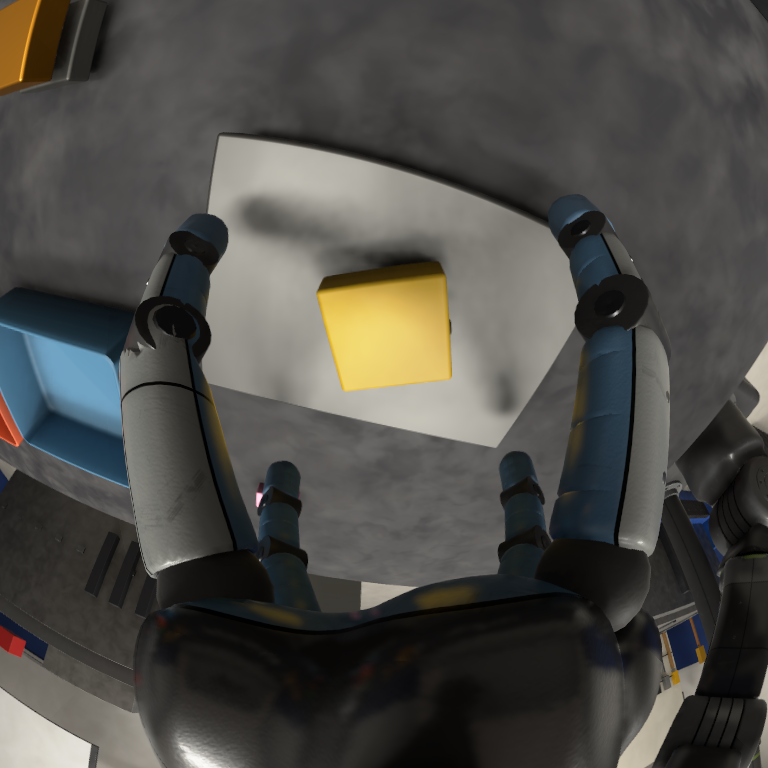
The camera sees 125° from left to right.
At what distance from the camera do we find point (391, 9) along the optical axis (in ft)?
0.310

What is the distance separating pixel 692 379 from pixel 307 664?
0.330m

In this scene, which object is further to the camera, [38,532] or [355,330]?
[38,532]

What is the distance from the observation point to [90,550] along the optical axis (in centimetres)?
108.6

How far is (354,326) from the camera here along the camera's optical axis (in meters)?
0.138

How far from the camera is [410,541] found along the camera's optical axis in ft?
1.158

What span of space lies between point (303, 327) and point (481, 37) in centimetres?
16.6

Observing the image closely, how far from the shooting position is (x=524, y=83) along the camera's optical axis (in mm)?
114

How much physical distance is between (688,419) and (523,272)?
264mm

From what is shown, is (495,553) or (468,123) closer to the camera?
(468,123)

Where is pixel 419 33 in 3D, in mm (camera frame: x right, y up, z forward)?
(16, 158, 102)

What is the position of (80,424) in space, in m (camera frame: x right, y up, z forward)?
(-0.288, -0.038, 0.247)

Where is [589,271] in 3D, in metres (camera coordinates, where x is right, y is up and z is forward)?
(0.047, 0.026, 0.068)

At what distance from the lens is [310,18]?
0.096m

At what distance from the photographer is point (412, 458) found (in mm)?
267

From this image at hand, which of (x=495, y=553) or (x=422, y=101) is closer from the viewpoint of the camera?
(x=422, y=101)

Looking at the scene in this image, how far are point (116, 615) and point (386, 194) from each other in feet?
5.636

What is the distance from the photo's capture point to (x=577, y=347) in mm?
204

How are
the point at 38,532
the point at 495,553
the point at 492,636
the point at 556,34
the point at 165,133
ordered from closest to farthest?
the point at 492,636, the point at 556,34, the point at 165,133, the point at 495,553, the point at 38,532

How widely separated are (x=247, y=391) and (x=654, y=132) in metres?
0.271

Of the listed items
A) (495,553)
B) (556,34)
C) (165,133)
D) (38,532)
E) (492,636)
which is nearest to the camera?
(492,636)

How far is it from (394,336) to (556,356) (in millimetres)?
88

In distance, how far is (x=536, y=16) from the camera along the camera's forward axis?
0.090 meters
